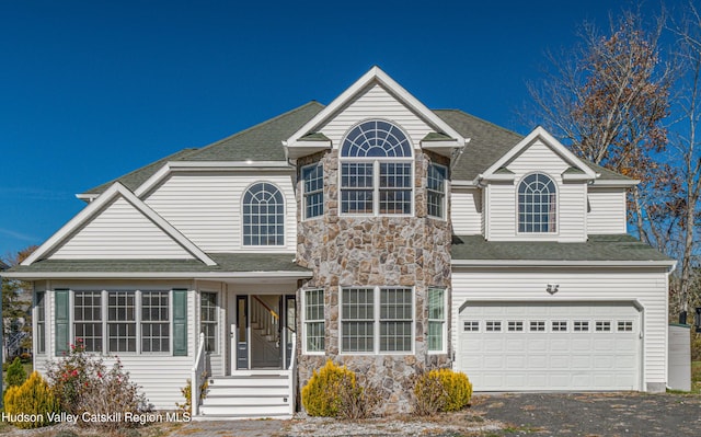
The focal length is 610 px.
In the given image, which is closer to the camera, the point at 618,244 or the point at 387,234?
the point at 387,234

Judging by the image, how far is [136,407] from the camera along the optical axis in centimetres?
1396

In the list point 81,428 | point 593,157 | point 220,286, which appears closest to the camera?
point 81,428

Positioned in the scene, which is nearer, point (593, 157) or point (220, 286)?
point (220, 286)

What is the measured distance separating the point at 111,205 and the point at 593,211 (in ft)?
44.1

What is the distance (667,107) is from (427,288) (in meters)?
20.9

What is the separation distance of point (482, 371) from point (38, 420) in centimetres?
1065

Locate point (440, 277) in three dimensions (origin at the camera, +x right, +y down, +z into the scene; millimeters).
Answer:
(2214, 1449, 14906)

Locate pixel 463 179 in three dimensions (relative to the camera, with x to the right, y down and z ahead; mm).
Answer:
(3281, -1141, 17609)

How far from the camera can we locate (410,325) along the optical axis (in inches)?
560

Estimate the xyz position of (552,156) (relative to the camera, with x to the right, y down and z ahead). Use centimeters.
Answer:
(576, -178, 1733)

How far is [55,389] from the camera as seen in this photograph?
13.5 metres

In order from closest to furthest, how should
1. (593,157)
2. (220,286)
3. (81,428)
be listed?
(81,428) < (220,286) < (593,157)

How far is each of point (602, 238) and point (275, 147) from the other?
981 cm

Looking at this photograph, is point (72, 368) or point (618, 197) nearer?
point (72, 368)

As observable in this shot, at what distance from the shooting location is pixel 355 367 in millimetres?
14055

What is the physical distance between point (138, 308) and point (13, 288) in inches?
929

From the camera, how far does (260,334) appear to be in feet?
55.1

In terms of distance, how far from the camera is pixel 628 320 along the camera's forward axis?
16.3 m

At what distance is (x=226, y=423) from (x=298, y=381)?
2110mm

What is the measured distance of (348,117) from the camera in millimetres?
14570

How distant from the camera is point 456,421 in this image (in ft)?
41.9

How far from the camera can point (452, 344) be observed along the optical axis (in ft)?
52.6
